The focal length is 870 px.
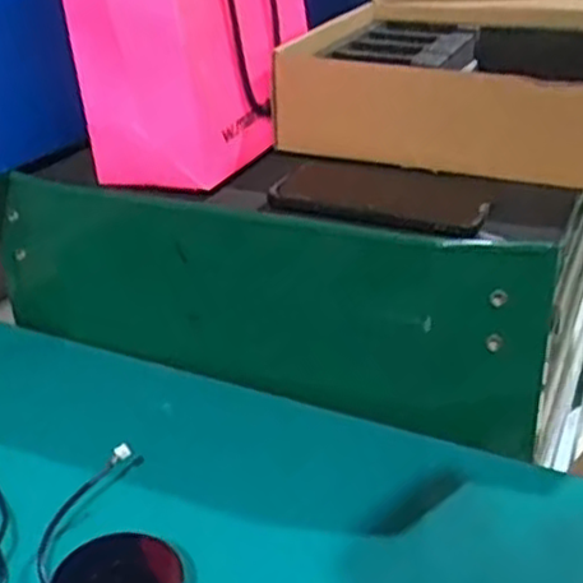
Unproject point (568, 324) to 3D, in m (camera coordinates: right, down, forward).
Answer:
(0.371, 0.045, 1.155)

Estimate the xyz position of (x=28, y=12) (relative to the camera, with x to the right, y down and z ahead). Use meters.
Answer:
(-0.206, -0.219, 0.692)

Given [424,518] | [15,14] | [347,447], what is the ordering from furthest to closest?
[15,14], [347,447], [424,518]

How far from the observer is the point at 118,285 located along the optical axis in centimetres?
73.6

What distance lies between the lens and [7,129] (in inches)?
29.15

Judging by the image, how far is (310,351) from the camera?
0.668 m

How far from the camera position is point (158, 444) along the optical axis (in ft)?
2.012

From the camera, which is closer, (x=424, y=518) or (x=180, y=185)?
(x=424, y=518)

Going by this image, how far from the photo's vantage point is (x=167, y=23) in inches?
23.71

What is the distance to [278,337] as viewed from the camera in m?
0.678

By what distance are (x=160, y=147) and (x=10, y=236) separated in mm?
182

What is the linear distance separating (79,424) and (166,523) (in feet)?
0.407

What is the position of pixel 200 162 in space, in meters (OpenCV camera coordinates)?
(-0.067, -0.095, 0.648)

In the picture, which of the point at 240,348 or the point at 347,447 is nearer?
the point at 347,447

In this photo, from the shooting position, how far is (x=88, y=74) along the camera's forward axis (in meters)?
0.653

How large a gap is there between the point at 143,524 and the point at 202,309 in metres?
0.202

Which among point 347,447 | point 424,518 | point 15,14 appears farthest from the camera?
point 15,14

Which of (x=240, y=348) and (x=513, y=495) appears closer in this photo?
(x=513, y=495)

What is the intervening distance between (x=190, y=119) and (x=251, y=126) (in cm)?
9.1

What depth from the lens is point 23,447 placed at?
2.026 ft

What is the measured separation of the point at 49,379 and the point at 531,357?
1.192ft

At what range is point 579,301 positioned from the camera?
108.9 centimetres

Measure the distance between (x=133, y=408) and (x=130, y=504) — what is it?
3.67 inches
